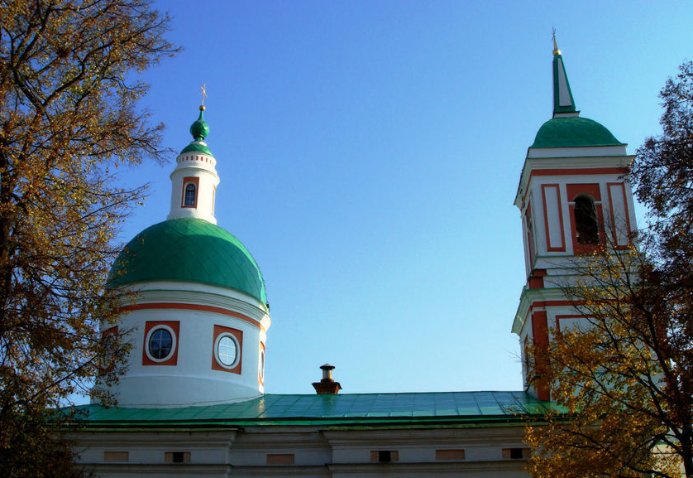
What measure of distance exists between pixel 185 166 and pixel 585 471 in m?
19.1

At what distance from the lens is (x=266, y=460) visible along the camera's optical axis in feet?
63.2

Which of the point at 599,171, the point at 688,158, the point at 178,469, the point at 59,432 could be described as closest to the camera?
the point at 688,158

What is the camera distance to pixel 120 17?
541 inches

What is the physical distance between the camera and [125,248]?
1355 cm

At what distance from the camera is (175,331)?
23334 mm

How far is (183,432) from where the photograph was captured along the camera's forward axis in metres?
19.3

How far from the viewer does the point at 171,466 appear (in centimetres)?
1912

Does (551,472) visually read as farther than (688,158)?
Yes

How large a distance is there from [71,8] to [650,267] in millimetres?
10677

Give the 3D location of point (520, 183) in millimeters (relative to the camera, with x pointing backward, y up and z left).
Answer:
(-25712, 1902, -5975)

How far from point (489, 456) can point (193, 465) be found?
7.43 metres

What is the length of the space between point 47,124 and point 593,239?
16426mm

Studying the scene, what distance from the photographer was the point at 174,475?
19.1 metres

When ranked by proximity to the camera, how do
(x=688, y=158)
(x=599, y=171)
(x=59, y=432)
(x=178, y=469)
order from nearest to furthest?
1. (x=688, y=158)
2. (x=59, y=432)
3. (x=178, y=469)
4. (x=599, y=171)

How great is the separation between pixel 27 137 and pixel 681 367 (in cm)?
1069

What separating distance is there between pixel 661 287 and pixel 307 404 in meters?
12.9

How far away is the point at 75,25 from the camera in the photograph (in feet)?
44.3

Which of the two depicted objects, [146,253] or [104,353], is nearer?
[104,353]

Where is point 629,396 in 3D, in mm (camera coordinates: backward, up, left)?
(-13862, -2908, -5241)

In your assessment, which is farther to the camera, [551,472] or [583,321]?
[583,321]

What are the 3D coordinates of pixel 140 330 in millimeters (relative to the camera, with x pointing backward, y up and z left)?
(-23340, -2825, 6407)

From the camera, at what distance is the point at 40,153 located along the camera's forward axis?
1222cm
